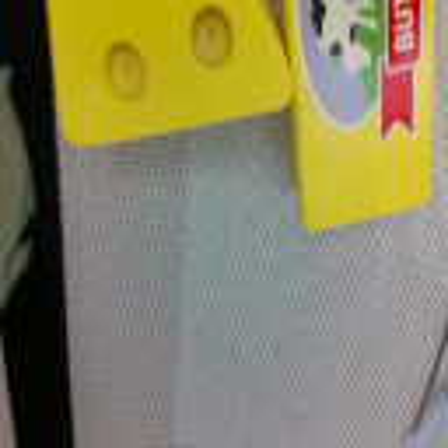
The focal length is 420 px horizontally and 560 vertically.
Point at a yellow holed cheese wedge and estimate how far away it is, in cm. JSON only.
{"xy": [166, 71], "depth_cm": 8.3}
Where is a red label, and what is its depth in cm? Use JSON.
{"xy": [397, 99], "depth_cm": 10.2}
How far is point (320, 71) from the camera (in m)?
0.100
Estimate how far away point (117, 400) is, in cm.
14.6
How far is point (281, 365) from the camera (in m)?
0.147
